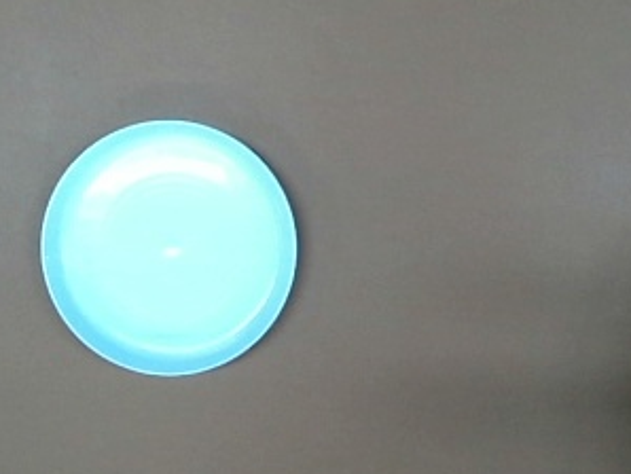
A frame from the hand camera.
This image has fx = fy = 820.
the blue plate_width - 0.187 m
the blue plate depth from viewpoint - 0.609 m
